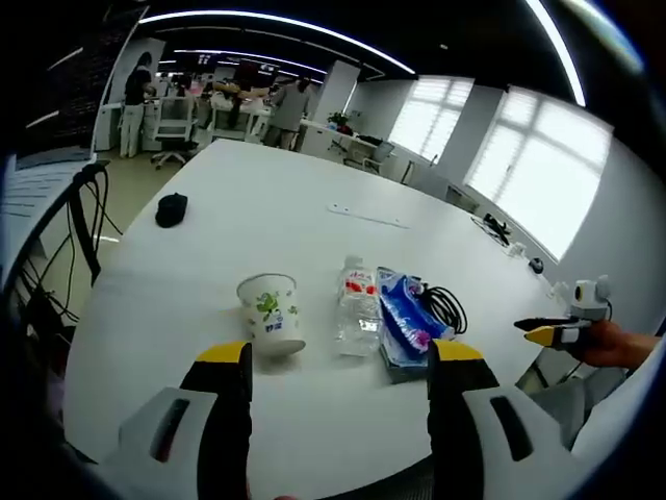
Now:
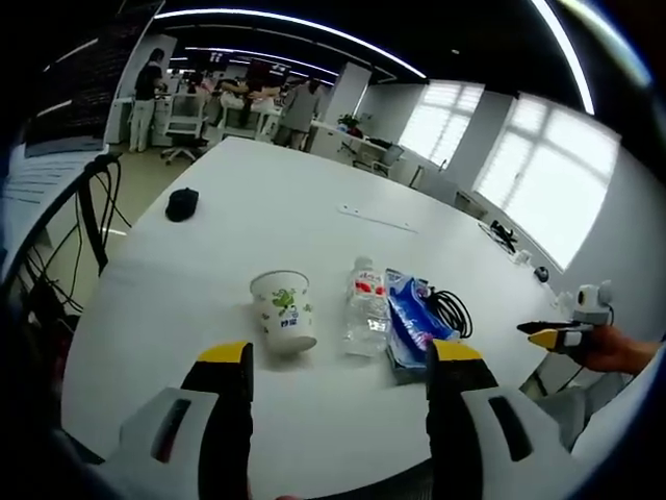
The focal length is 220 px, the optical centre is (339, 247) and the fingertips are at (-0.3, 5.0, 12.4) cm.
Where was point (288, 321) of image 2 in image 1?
[273, 325]
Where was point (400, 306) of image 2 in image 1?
[392, 305]
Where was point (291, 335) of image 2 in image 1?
[278, 339]
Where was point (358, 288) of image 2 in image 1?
[348, 287]
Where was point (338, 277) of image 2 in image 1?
[329, 277]
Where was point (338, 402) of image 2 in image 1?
[331, 403]
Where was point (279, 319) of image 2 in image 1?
[264, 323]
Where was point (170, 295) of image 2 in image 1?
[161, 301]
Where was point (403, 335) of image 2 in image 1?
[396, 334]
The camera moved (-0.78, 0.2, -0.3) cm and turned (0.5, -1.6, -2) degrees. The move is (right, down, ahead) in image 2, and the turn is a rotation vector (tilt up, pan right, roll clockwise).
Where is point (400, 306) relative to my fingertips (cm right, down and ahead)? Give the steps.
In image 1: (392, 305)
Lens distortion: small
Without the rotation = (392, 305) rotated by (-0.5, 1.6, 2) degrees = (397, 309)
Shift in x = 397 - 400 = -3 px, too small to triangulate
Depth ≈ 33.0 cm
Right of the camera ≈ 9.6 cm
Down from the camera ≈ 9.4 cm
From the fingertips = (right, down, depth) - fingertips = (9.6, 9.4, 33.0) - (-0.3, 5.0, 12.4) = (9.9, 4.4, 20.6) cm
Between the fingers? no
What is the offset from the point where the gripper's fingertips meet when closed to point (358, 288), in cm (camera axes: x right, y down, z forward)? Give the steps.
In image 1: (348, 287)
Lens distortion: small
Without the rotation = (348, 287) rotated by (-0.5, 1.6, 2) degrees = (353, 289)
Shift in x = 353 - 358 = -5 px, too small to triangulate
Depth ≈ 30.3 cm
Right of the camera = (x - centre x) * depth / focal length = (358 - 339) * 30.3 / 220 = 2.6 cm
Down from the camera = (y - centre y) * depth / focal length = (288 - 247) * 30.3 / 220 = 5.6 cm
From the fingertips = (right, down, depth) - fingertips = (2.6, 5.6, 30.3) - (-0.3, 5.0, 12.4) = (2.9, 0.6, 17.9) cm
Between the fingers? no
